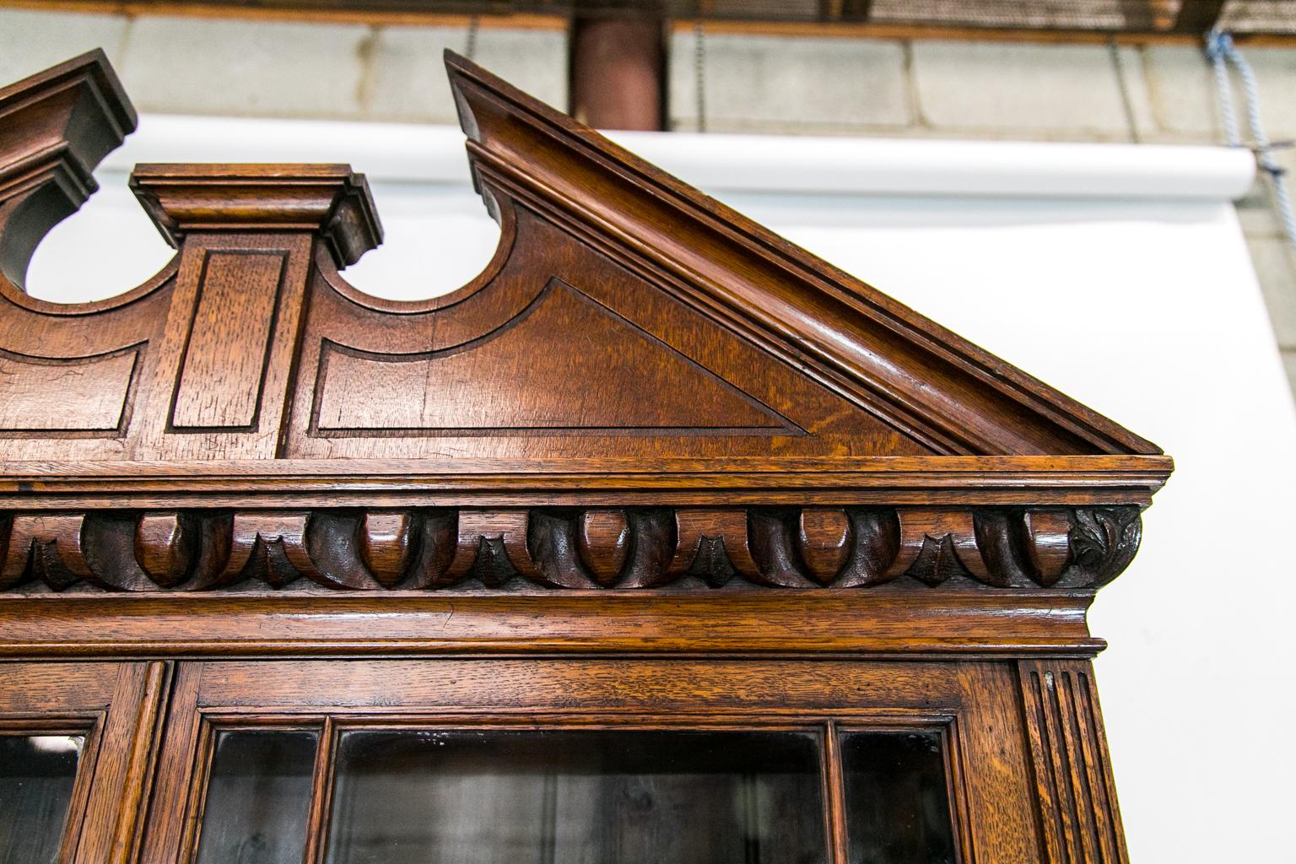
the cinder block at pixel <244, 67> vs the rectangular inlaid panel at pixel <229, 342> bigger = the cinder block
distance the rectangular inlaid panel at pixel <229, 342> to the cinder block at pixel <244, 67> = 4 feet
